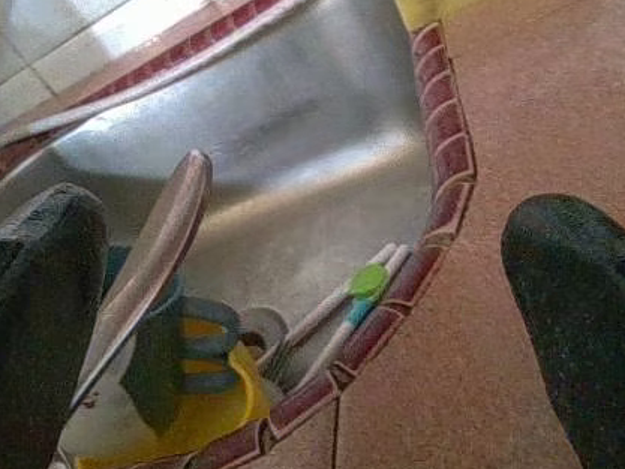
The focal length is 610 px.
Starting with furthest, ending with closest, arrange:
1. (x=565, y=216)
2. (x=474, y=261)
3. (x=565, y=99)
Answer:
(x=565, y=99) > (x=474, y=261) > (x=565, y=216)

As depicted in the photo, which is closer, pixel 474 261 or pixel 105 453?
pixel 474 261

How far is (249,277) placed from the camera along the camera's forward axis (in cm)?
45.2

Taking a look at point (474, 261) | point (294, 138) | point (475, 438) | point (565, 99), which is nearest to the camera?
point (475, 438)

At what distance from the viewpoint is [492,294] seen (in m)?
0.129

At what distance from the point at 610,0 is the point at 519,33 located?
2.7 centimetres

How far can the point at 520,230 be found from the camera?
0.097m

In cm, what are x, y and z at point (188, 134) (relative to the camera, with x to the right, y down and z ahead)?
(-9.7, -7.8, 45.8)

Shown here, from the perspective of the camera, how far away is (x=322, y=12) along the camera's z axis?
37.4 cm

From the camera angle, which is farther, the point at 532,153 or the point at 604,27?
the point at 604,27

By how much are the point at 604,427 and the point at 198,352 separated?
0.252 meters

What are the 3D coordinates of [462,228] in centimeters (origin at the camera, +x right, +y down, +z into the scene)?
(3.5, -0.2, 14.8)

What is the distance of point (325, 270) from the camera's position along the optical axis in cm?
41.3

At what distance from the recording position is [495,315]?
125 millimetres

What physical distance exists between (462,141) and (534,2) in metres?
0.069

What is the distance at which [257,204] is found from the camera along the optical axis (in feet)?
1.597

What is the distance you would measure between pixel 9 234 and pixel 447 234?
10.2 centimetres

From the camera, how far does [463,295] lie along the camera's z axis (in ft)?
0.437

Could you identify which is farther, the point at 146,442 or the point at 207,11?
the point at 207,11

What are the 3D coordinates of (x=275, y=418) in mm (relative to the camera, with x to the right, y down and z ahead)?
(-9, 41, 139)

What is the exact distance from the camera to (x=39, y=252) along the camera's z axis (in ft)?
0.238

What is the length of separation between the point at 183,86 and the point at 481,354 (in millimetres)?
356
